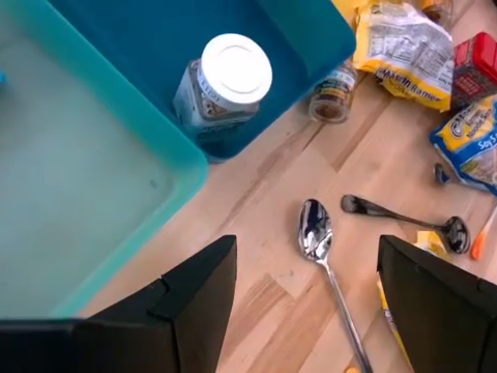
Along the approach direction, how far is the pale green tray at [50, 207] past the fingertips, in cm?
12.7 centimetres.

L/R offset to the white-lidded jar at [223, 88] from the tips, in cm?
4.4 centimetres to the left.

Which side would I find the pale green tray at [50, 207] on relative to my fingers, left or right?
Left.

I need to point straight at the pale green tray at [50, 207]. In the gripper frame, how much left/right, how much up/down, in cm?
17.9 centimetres to the left, 4.0 centimetres down.

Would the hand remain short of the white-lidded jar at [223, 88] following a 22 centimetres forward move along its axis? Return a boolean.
False

